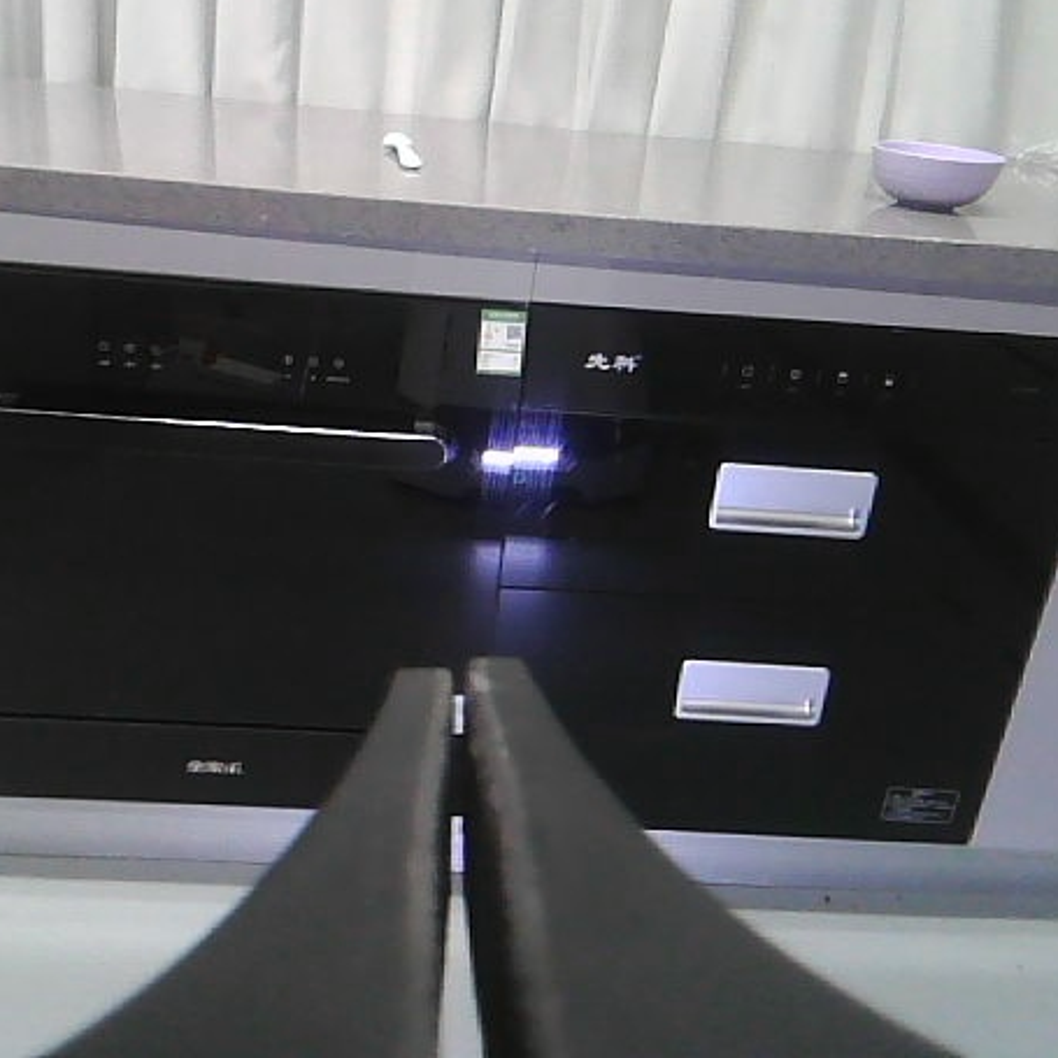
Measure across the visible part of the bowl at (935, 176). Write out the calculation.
Real size ≈ 6.1 cm
Endpoints: (932, 207), (939, 145)
Size in pixels = √((939 - 932)² + (207 - 145)²) = 62 px
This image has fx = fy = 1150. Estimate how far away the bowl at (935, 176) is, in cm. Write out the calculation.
Depth = focal length · real size / size in pixels = 1150 · 6.1 / 62 = 113.1 cm
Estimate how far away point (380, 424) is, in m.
1.091
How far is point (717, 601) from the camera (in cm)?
121.7
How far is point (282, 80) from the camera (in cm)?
156.0
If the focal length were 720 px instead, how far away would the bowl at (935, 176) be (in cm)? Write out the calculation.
Depth = focal length · real size / size in pixels = 720 · 6.1 / 62 = 70.8 cm
